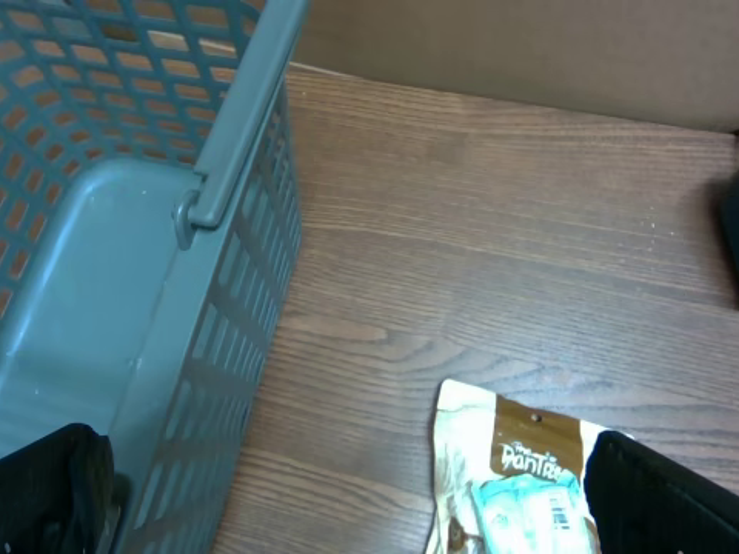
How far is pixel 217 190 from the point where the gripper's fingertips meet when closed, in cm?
11.0

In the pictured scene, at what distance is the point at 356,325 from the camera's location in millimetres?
437

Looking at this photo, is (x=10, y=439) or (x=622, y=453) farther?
(x=10, y=439)

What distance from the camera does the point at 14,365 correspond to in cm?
40.2

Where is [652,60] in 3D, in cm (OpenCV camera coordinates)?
(23.7, -18.2, 43.1)

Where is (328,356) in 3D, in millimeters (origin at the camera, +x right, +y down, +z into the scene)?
(-36, 68, 430)

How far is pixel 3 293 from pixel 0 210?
2.91 inches

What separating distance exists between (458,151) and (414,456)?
28.3cm

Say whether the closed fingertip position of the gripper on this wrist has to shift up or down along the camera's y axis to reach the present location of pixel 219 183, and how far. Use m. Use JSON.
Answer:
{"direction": "up", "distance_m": 0.066}

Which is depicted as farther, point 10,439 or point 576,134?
point 576,134

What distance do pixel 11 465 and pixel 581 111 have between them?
1.755 feet

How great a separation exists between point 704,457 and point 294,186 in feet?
1.23

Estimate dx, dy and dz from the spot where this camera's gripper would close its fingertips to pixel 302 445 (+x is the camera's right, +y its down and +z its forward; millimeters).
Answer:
(-49, 104, 312)

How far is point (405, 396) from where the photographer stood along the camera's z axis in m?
0.42

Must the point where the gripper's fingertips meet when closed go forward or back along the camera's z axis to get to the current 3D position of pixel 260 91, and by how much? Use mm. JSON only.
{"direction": "forward", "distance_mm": 92}

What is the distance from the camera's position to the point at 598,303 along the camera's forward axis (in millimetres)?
437

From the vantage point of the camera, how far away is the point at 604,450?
9.3 centimetres

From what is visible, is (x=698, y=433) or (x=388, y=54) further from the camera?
(x=388, y=54)

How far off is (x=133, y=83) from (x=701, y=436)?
505 millimetres

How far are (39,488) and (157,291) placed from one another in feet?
1.25

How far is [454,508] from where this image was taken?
1.200 feet

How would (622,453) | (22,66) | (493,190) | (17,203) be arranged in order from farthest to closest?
(493,190), (17,203), (22,66), (622,453)

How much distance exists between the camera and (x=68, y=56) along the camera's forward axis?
1.092 ft

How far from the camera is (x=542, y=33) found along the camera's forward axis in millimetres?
430

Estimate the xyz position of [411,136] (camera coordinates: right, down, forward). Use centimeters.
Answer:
(4.1, -13.9, 49.6)

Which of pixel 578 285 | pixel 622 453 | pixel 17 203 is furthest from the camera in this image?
pixel 578 285

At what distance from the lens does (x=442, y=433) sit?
1.267ft
